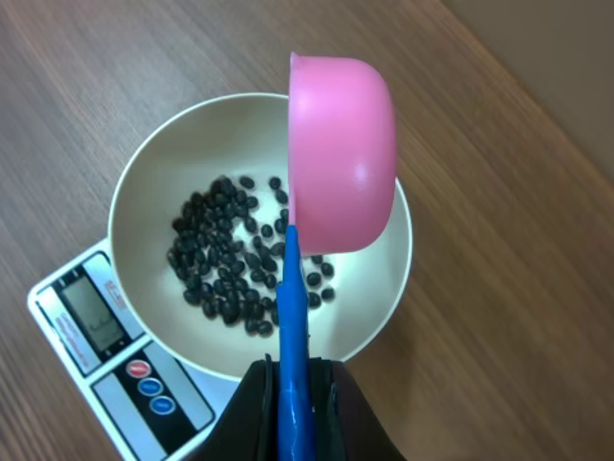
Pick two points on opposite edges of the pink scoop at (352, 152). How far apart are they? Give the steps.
Actual size ≈ 3.4 cm
Endpoints: (290, 154), (396, 152)
Size in the image = √((396 − 290)² + (154 − 152)²) = 106 px
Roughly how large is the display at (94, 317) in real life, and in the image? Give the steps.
Actual size ≈ 5.0 cm
Endpoints: (73, 283), (111, 344)
Size in the image = √((111 − 73)² + (344 − 283)²) = 72 px
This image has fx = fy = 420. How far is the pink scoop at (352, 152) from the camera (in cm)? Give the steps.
Depth = focal length × actual size / size in the image = 420 × 3.4 / 106 = 13.5 cm
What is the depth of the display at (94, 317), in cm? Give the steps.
Depth = focal length × actual size / size in the image = 420 × 5.0 / 72 = 29.2 cm
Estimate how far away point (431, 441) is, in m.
0.306
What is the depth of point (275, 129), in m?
0.275
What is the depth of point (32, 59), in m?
0.350
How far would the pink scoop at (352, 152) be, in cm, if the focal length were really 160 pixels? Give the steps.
Depth = focal length × actual size / size in the image = 160 × 3.4 / 106 = 5.1 cm
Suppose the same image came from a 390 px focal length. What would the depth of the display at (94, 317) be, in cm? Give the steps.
Depth = focal length × actual size / size in the image = 390 × 5.0 / 72 = 27.1 cm
